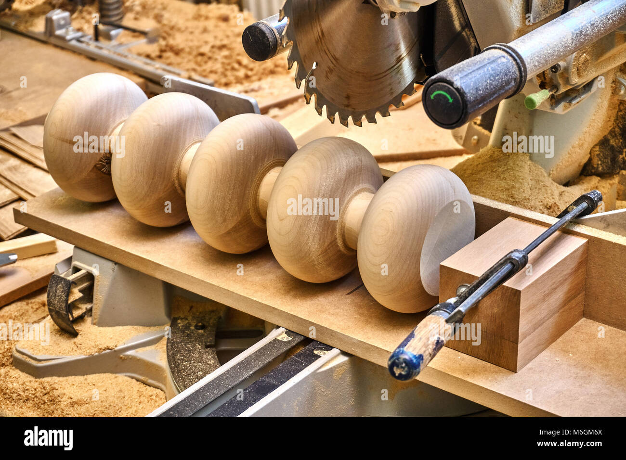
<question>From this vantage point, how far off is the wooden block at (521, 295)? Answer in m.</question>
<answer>1.347</answer>
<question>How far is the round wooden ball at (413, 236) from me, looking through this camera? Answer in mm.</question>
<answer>1427</answer>
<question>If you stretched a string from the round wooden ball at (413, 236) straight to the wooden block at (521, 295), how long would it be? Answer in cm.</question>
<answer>15.7</answer>
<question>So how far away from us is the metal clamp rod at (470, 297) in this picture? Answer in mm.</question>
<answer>1307</answer>
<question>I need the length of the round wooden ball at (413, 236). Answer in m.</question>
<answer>0.184</answer>
